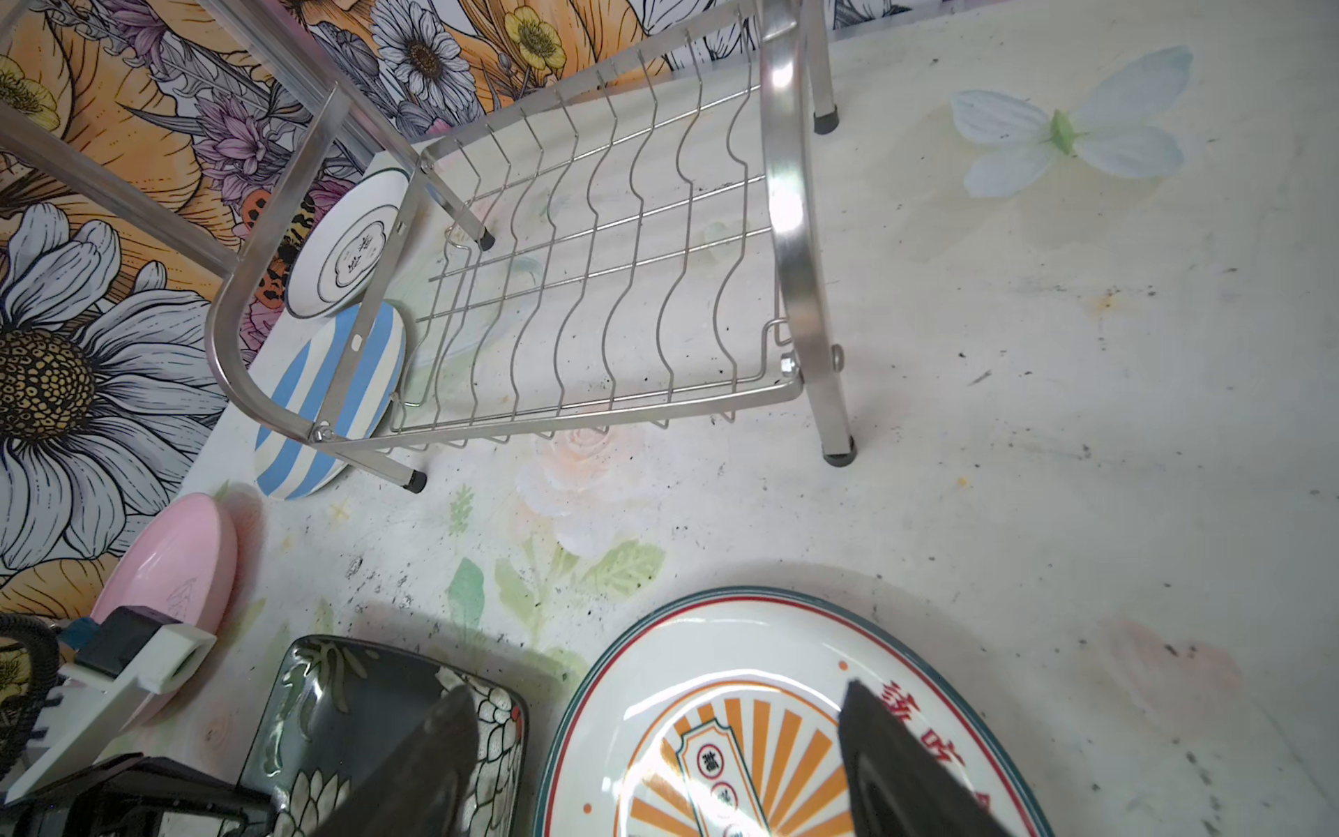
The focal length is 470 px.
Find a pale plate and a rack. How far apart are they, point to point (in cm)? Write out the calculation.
Pale plate: pixel (346, 242), depth ~ 56.9 cm
Rack: pixel (621, 291), depth ~ 34.8 cm
Difference across the image ~ 37.1 cm
Depth difference = 56.9 - 34.8 = 22.1 cm
Straight-line distance = sqrt(difference across the image**2 + depth difference**2) = sqrt(37.1**2 + 22.1**2) = 43.2 cm
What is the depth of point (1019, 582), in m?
0.193
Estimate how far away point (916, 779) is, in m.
0.069
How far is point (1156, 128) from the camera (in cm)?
23.5
